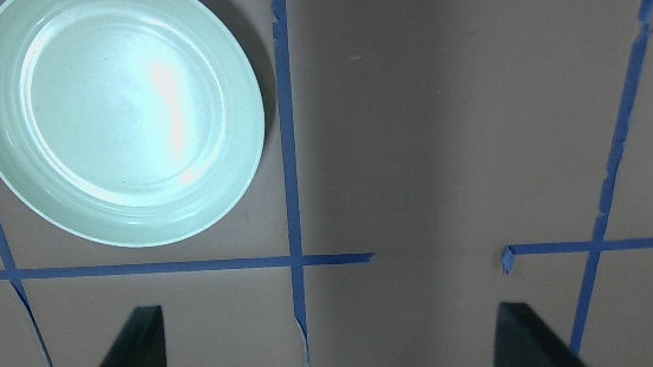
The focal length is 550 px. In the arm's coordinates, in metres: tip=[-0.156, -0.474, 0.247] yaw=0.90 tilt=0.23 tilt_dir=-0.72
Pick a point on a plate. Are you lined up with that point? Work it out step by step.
Plate: pixel (116, 98)
Going straight down, the gripper lands at: (316, 88)
Error right in the picture ~ -0.138 m
Error up in the picture ~ -0.005 m
Picture right, in the arm's axes = (cos(yaw), sin(yaw)) = (cos(0.90), sin(0.90)) = (0.622, 0.783)
Picture up, in the arm's axes = (-sin(yaw), cos(yaw)) = (-0.783, 0.622)
Move = error right * picture right + error up * picture up = -0.138 * (0.622, 0.783) + (-0.005) * (-0.783, 0.622) = (-0.082, -0.111) m
Target = tip + move = (-0.156, -0.474) + (-0.082, -0.111) = (-0.238, -0.585) m
Distance to move = sqrt((-0.082)**2 + (-0.111)**2) = 0.138 m
Lined up (within 0.02 m)? 0.138 >= 0.02, so no
